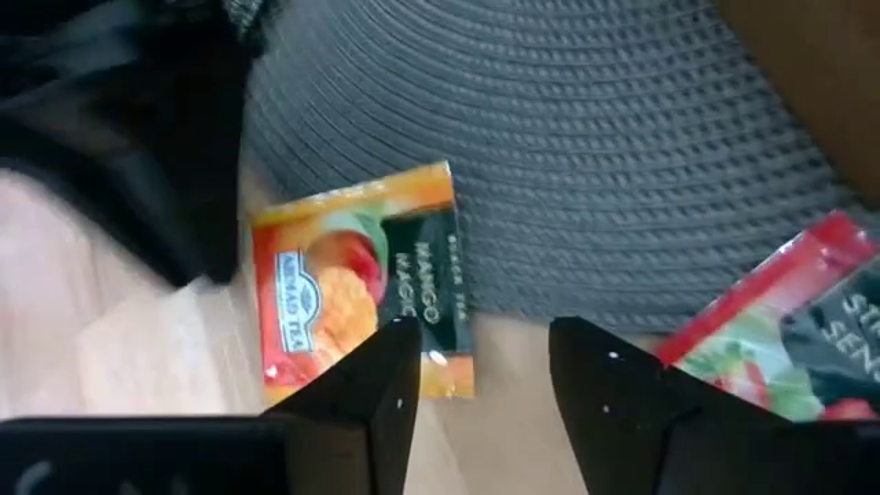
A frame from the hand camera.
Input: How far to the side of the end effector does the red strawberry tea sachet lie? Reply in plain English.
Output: Roughly 69mm to the right for the red strawberry tea sachet.
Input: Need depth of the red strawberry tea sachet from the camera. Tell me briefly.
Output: Somewhere near 103mm.
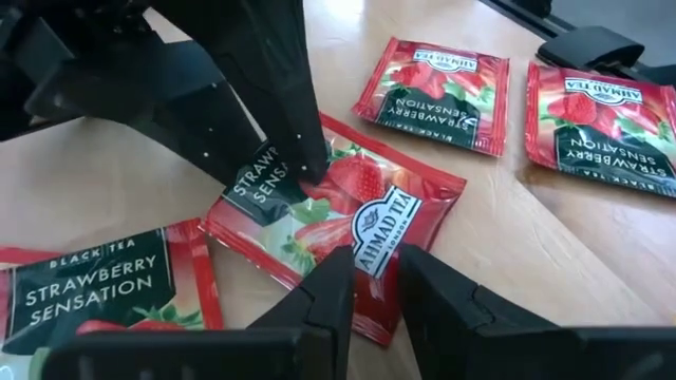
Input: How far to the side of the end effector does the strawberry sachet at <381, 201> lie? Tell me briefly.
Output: Roughly 3mm to the right for the strawberry sachet at <381, 201>.
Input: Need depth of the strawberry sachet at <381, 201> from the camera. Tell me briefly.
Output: Somewhere near 109mm.
